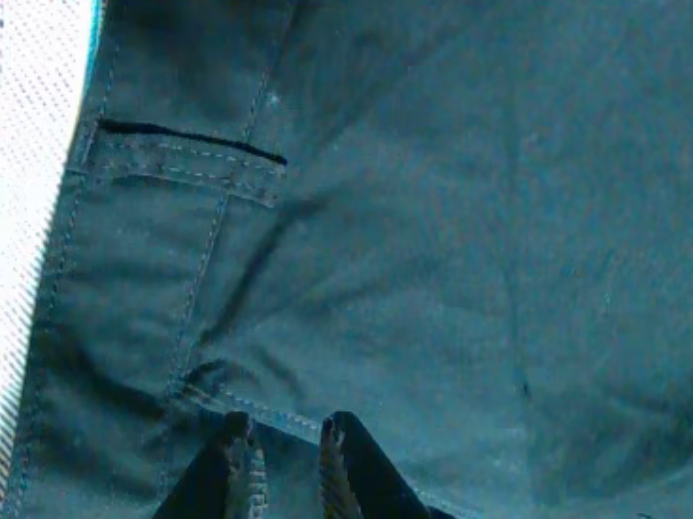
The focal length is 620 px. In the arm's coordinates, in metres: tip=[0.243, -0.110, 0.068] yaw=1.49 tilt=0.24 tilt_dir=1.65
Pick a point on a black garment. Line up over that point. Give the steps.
Black garment: pixel (473, 206)
Where the gripper would land: (220, 236)
Offset right in the image ≈ 0.073 m
Offset up in the image ≈ 0.002 m
Image right, in the arm's axes = (cos(yaw), sin(yaw)) = (cos(1.49), sin(1.49)) = (0.081, 0.997)
Image up, in the arm's axes = (-sin(yaw), cos(yaw)) = (-0.997, 0.081)
Move = offset right · image right + offset up · image up = 0.073 · (0.081, 0.997) + 0.002 · (-0.997, 0.081) = (0.004, 0.073) m
Target = tip + move = (0.243, -0.110) + (0.004, 0.073) = (0.247, -0.037) m
Length of the move = √(0.004² + 0.073²) = 0.073 m
Lined up before moving (within 0.02 m)? 0.073 ≥ 0.02, so no
